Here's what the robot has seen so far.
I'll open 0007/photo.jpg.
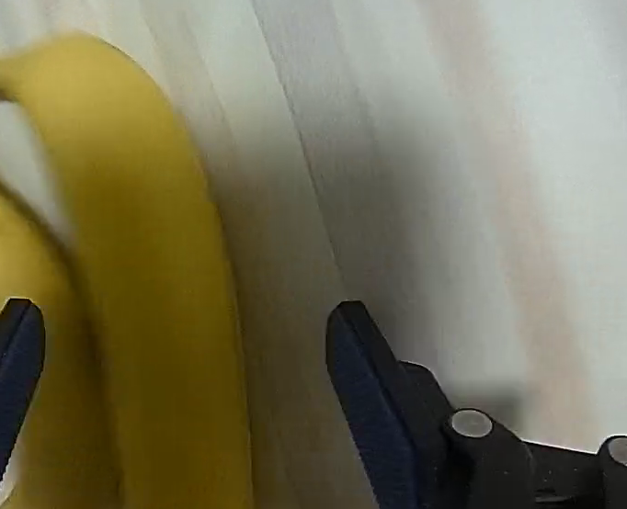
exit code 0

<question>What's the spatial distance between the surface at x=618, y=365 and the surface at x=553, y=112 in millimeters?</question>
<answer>My estimate is 86 millimeters.</answer>
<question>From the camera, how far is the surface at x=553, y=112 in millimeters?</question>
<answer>Looks like 170 millimeters.</answer>
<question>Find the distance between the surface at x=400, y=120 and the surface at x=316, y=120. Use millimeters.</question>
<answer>Roughly 26 millimeters in a straight line.</answer>
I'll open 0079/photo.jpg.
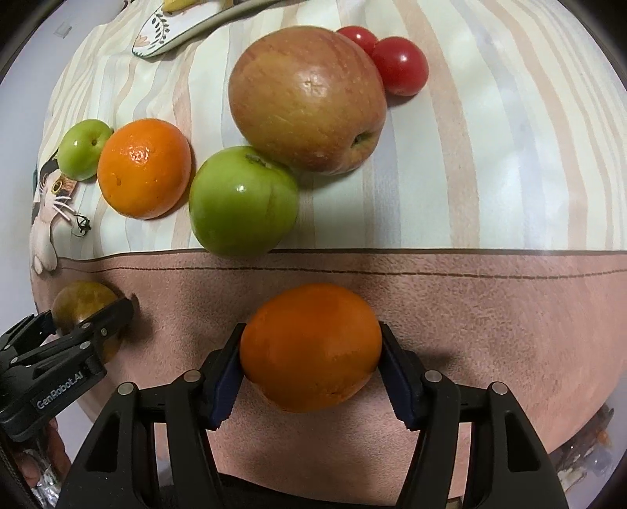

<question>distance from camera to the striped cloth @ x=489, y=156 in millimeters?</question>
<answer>Depth: 90 millimeters.</answer>
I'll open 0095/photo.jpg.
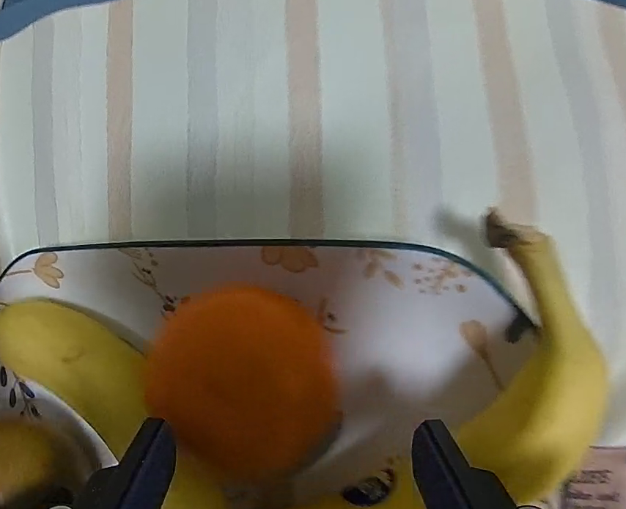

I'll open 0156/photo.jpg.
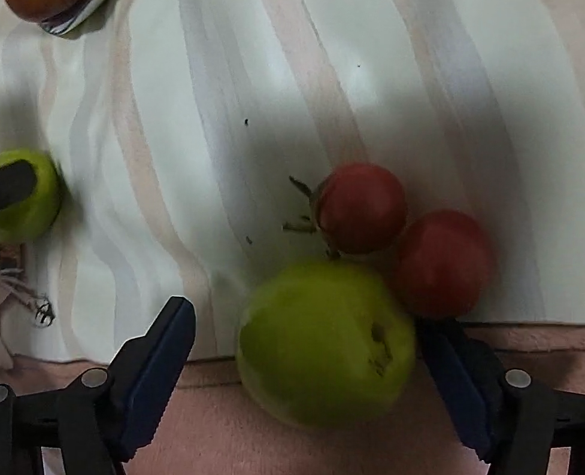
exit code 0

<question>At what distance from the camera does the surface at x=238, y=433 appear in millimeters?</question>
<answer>Looks like 136 millimeters.</answer>
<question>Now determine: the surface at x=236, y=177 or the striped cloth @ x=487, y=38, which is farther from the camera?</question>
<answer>The surface at x=236, y=177, it's more distant.</answer>
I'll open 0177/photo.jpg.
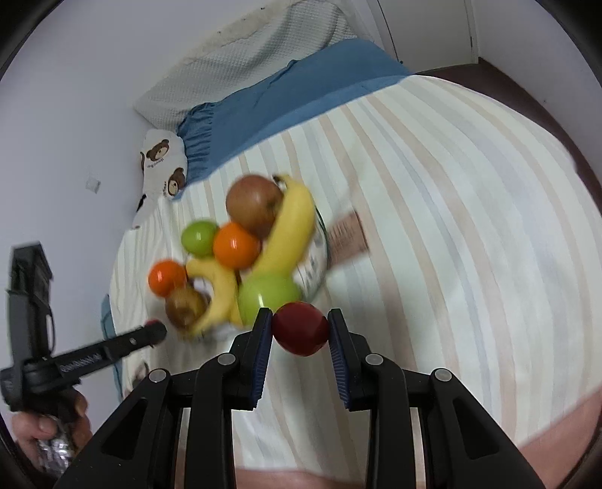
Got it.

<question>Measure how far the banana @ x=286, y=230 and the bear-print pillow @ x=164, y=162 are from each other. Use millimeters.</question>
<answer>About 1170 millimeters, straight-line.</answer>
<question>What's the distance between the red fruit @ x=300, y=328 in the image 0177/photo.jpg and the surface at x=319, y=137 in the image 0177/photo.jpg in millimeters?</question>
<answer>About 261 millimeters apart.</answer>
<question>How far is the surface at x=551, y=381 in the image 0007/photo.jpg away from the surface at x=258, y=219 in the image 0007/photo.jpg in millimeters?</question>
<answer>I'd say 108 millimeters.</answer>
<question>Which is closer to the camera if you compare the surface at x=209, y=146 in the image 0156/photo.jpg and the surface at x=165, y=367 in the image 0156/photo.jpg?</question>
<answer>It looks like the surface at x=165, y=367 in the image 0156/photo.jpg is nearer.</answer>
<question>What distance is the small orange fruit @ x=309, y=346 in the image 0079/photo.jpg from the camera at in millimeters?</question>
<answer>That's 82 millimeters.</answer>
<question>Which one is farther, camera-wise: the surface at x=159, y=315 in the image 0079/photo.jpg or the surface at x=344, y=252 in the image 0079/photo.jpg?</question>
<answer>That would be the surface at x=159, y=315 in the image 0079/photo.jpg.</answer>
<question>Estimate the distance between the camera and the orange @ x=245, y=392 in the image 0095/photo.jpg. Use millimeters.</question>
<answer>Depth: 121 millimeters.</answer>
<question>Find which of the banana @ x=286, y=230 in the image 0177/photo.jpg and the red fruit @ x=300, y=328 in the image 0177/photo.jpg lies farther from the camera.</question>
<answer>Looks like the banana.</answer>
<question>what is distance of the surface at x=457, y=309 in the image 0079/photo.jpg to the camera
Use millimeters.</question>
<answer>Roughly 103 millimeters.</answer>
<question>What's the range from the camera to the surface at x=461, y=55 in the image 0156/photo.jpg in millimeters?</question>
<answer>The camera is 78 millimeters from the surface at x=461, y=55 in the image 0156/photo.jpg.</answer>
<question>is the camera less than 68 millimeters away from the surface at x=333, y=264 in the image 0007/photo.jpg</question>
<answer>no</answer>
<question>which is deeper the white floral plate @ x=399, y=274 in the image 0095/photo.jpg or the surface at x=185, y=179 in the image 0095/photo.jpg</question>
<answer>Farther: the surface at x=185, y=179 in the image 0095/photo.jpg</answer>
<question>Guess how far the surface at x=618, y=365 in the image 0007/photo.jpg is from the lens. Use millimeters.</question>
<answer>The camera is 170 millimeters from the surface at x=618, y=365 in the image 0007/photo.jpg.</answer>
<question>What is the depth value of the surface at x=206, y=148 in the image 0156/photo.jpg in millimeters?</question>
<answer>Estimated at 121 millimeters.</answer>
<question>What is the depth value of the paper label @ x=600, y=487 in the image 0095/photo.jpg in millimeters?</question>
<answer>Around 122 millimeters.</answer>
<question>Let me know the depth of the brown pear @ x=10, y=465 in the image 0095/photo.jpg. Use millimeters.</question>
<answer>About 134 millimeters from the camera.</answer>
